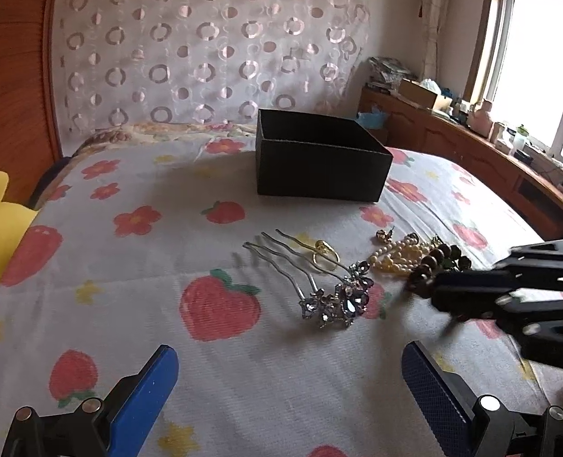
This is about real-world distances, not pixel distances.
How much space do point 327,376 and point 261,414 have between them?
0.131 feet

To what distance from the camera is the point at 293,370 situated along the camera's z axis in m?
0.130

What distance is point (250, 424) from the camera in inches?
4.07

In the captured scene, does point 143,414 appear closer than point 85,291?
Yes

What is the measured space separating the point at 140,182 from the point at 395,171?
1.083 feet

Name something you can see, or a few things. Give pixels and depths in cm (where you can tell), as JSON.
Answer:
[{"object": "gold ring", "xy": [325, 252]}, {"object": "silver hair comb", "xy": [329, 299], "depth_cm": 15.6}, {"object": "cluttered wooden sideboard", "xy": [473, 150], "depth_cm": 123.2}, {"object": "flowered bedspread", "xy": [245, 403], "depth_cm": 11.2}, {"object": "open black box", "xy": [318, 161], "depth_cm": 24.8}, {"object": "pearl necklace", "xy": [400, 256]}]

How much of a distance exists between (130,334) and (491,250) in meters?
0.345

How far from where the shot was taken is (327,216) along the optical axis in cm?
25.0

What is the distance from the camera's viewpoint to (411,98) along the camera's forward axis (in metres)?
1.650

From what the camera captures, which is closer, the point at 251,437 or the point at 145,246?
the point at 251,437

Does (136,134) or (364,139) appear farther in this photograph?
(136,134)

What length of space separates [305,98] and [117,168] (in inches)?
79.18

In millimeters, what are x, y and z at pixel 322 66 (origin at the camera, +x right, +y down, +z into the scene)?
(304, -1270, 1893)

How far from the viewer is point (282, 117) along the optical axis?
13.17 inches

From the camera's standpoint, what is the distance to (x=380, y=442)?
9.8 centimetres

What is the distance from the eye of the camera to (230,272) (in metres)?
0.181

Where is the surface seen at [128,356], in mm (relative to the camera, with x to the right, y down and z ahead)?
(-83, 65, 121)

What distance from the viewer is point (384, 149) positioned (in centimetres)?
26.6
